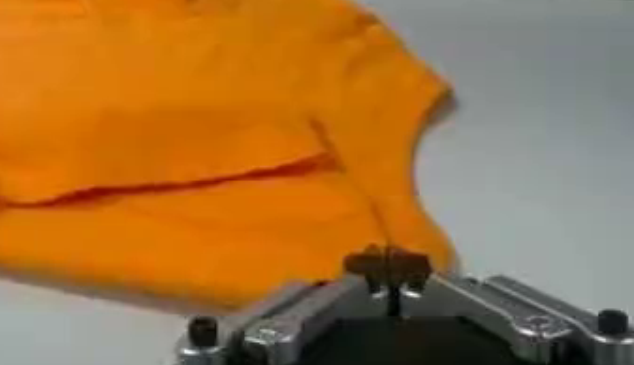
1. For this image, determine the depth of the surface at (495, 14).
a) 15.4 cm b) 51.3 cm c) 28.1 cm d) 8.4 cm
b
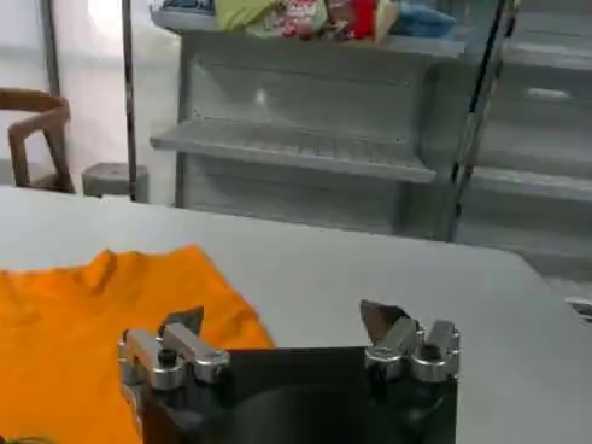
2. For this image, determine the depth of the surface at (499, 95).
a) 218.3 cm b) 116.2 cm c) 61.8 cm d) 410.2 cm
b
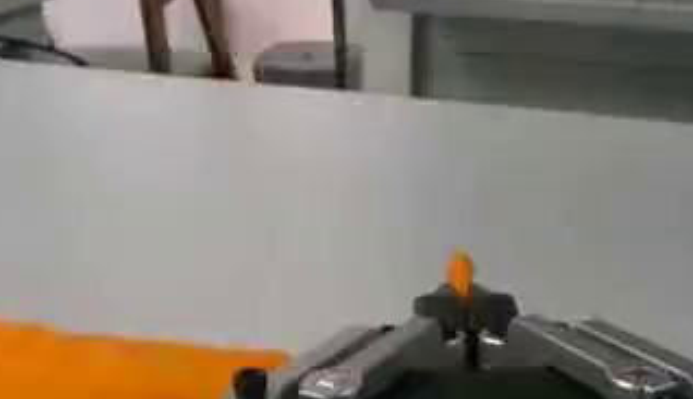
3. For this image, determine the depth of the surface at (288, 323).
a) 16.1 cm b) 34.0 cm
b
